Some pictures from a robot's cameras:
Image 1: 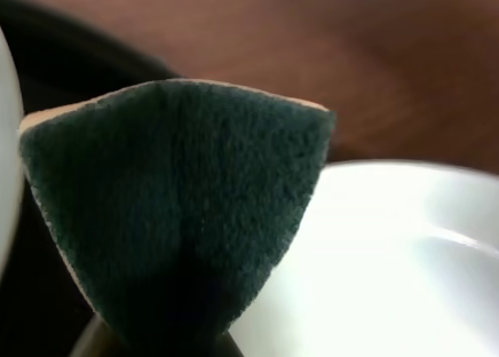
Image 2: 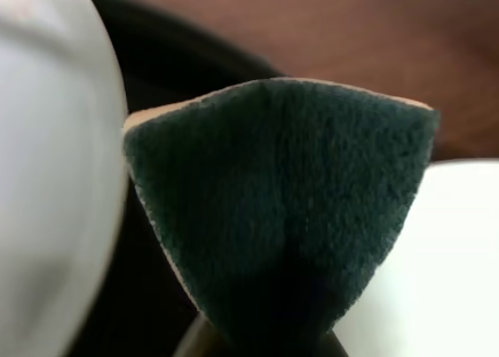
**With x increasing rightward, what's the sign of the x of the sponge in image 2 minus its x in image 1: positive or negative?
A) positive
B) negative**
A

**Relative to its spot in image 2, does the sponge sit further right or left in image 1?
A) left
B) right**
A

